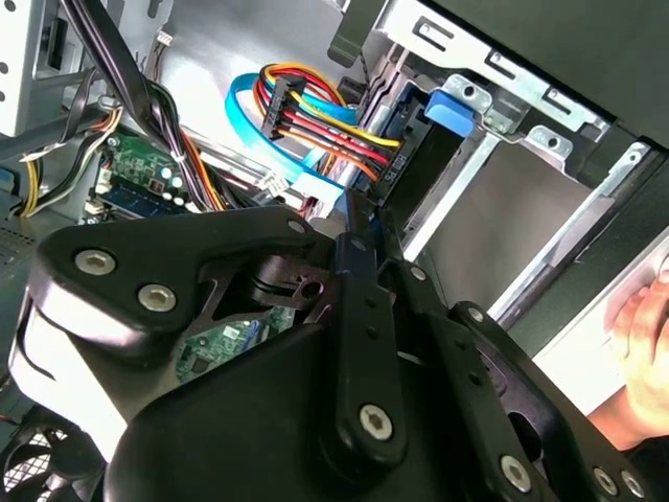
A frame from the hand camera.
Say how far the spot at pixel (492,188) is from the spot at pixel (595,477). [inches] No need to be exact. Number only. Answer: 8
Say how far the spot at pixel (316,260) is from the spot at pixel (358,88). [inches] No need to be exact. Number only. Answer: 7
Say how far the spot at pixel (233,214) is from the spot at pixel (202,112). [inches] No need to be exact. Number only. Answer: 9
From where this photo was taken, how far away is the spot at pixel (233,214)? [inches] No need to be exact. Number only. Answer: 4
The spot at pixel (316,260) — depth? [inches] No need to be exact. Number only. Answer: 4
